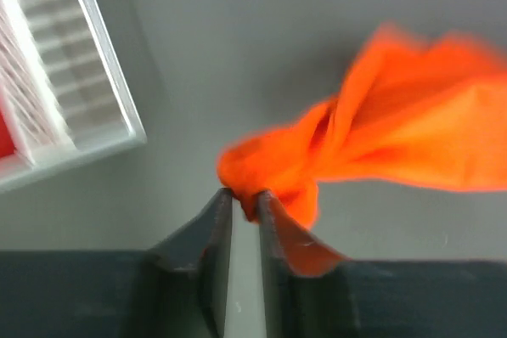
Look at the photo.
Operator question: is the white basket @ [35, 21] on the right of the gripper? Answer yes or no.
=> No
remaining end effector advance to the white basket, in centimeters?
=> 23.0 cm
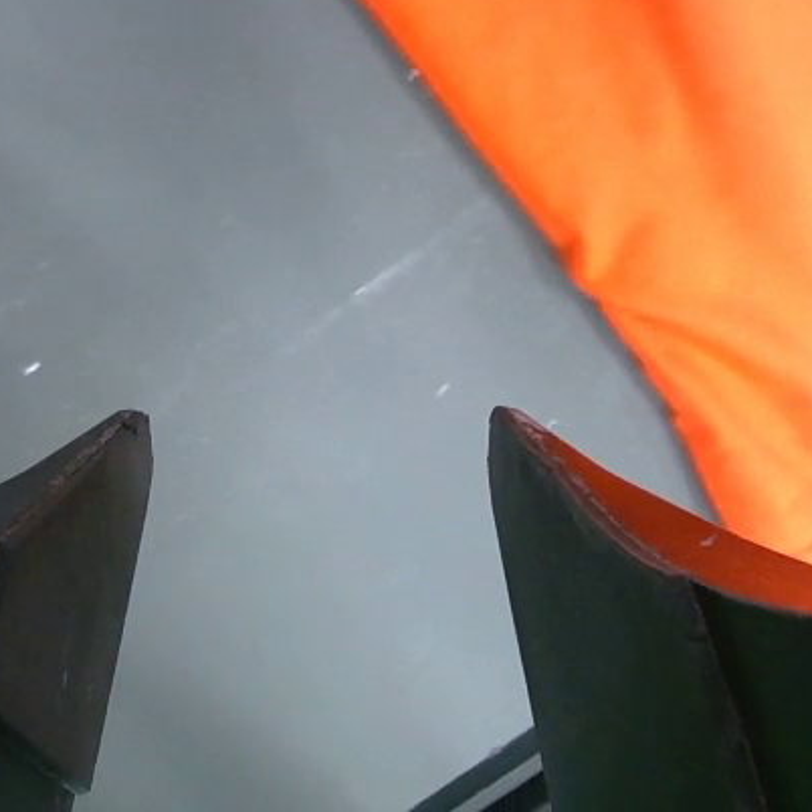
Operator question: is the orange cloth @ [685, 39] on the right of the gripper? Answer yes or no.
=> Yes
remaining end effector advance to the orange cloth, in centimeters?
=> 10.7 cm
